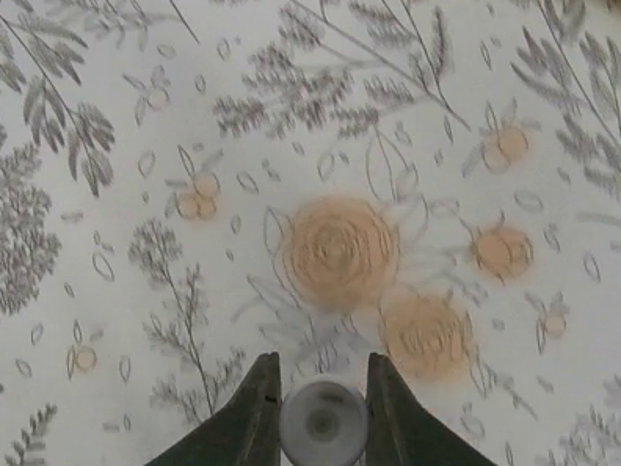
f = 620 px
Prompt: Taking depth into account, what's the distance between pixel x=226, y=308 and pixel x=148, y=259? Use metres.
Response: 0.03 m

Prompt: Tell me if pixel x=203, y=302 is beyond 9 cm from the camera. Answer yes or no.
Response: yes

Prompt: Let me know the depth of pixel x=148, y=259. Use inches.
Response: 8 in

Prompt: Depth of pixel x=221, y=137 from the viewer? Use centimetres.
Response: 22 cm

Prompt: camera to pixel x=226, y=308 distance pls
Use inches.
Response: 8 in

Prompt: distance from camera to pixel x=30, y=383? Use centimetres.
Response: 21 cm

